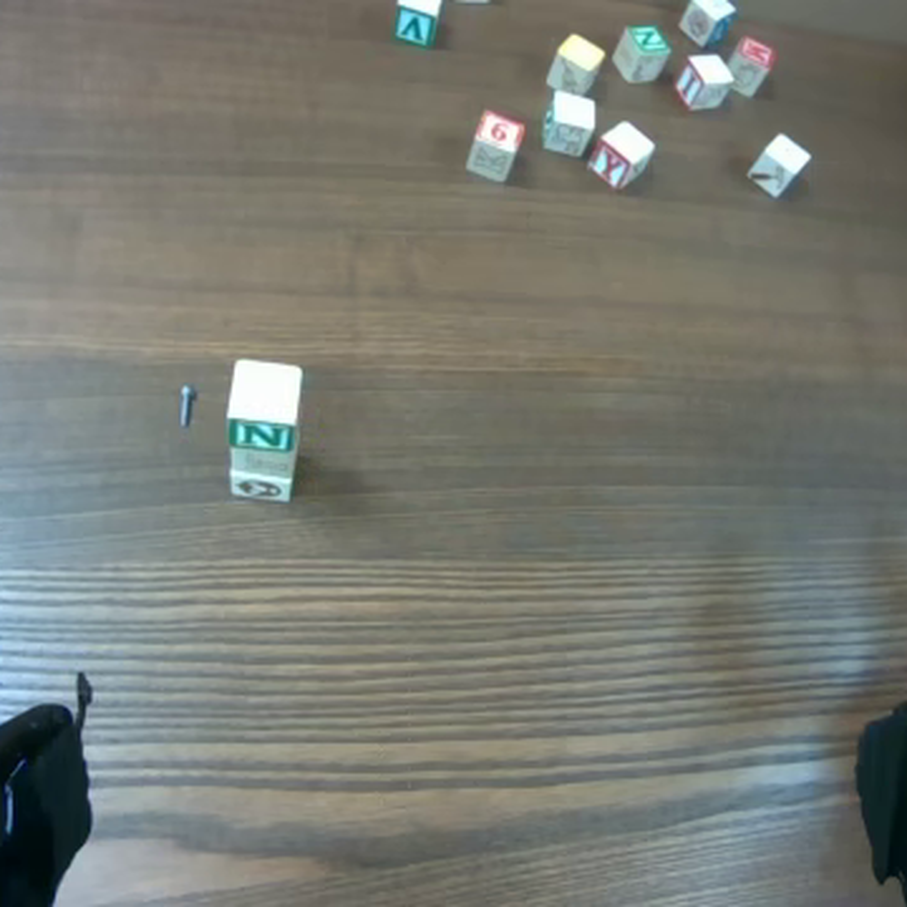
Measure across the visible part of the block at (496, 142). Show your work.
True size ≈ 4.2 cm
Edges: (485, 177), (505, 117)
Size in the image = √((505 - 485)² + (177 - 117)²) = 63 px
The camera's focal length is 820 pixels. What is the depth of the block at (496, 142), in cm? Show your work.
Depth = focal length × true size / size in the image = 820 × 4.2 / 63 = 54.7 cm
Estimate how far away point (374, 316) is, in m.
0.51
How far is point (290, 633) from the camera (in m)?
0.41
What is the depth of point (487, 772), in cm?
40.9
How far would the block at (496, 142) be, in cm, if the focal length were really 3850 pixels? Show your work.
Depth = focal length × true size / size in the image = 3850 × 4.2 / 63 = 256.7 cm
